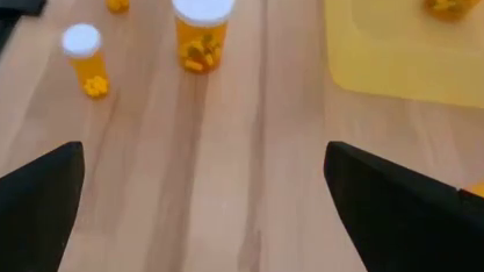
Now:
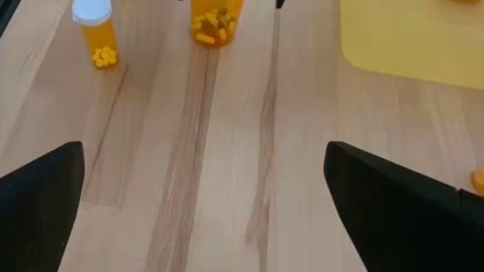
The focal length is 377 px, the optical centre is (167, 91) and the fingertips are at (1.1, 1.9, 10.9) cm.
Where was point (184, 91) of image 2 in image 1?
[174, 118]
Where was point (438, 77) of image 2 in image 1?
[425, 95]
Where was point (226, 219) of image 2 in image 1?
[219, 245]
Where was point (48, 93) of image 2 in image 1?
[40, 124]
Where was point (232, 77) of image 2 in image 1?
[221, 102]
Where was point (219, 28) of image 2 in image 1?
[206, 54]
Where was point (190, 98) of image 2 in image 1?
[180, 124]
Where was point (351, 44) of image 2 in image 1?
[338, 67]
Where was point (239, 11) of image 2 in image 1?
[223, 37]
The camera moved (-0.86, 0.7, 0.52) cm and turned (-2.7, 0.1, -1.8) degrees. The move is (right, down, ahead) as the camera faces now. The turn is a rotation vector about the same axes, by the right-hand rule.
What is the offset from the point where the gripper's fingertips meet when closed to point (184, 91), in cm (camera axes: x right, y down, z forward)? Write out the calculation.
Match in image 1: (174, 118)
Lens distortion: small
Without the rotation = (174, 118) rotated by (2.7, -0.1, 1.8) degrees = (173, 100)
Shift in x = 173 - 184 = -11 px
Pixels from centre = 173 - 167 = 6 px
Depth = (focal length * move right - pixels from centre * move ahead) / shift = (377 * (-0.86) - 6 * 0.52) / (-11) = (-324.22 - 3.12) / (-11) = -327.34 / (-11) = 29.8 cm
Right of the camera = (x - centre x) * depth / focal length = (184 - 167) * 29.8 / 377 = 1.3 cm
Down from the camera = (y - centre y) * depth / focal length = (91 - 91) * 29.8 / 377 = 0.0 cm
Offset = (right, down, depth) - fingertips = (1.3, 0.0, 29.8) - (1.1, 1.9, 10.9) = (0.2, -1.9, 18.9) cm
Is that point where the fingertips would close? no
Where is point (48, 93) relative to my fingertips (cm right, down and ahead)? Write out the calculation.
Match in image 1: (40, 124)
Lens distortion: small
Without the rotation = (40, 124) rotated by (2.7, -0.1, 1.8) degrees = (39, 102)
Shift in x = 39 - 48 = -9 px, too small to triangulate
Depth ~ 29.0 cm
Right of the camera = (x - centre x) * depth / focal length = (48 - 167) * 29.0 / 377 = -9.2 cm
Down from the camera = (y - centre y) * depth / focal length = (93 - 91) * 29.0 / 377 = 0.2 cm
Offset = (right, down, depth) - fingertips = (-9.2, 0.2, 29.0) - (1.1, 1.9, 10.9) = (-10.3, -1.7, 18.1) cm
Is that point where the fingertips would close? no
